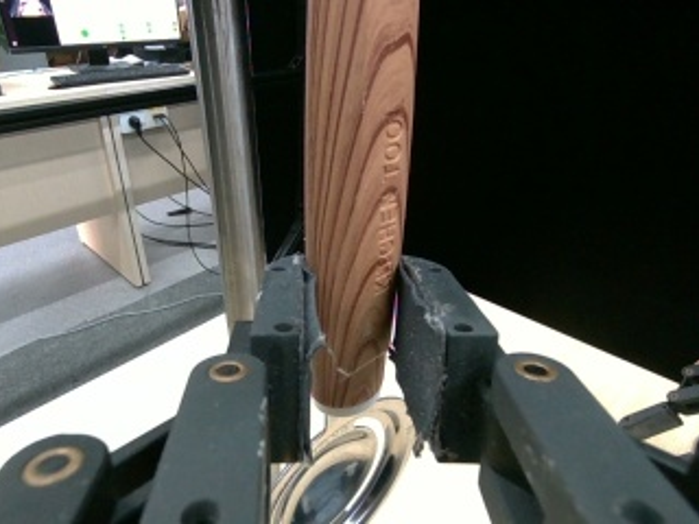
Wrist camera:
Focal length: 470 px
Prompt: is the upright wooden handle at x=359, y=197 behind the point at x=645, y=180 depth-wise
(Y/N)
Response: N

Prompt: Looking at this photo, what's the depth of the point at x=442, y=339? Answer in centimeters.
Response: 7.8 cm

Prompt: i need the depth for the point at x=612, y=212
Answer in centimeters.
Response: 77.0 cm

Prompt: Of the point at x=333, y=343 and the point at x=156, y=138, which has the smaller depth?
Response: the point at x=333, y=343

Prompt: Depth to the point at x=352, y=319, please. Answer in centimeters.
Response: 10.4 cm

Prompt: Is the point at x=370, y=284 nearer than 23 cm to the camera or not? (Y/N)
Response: Y

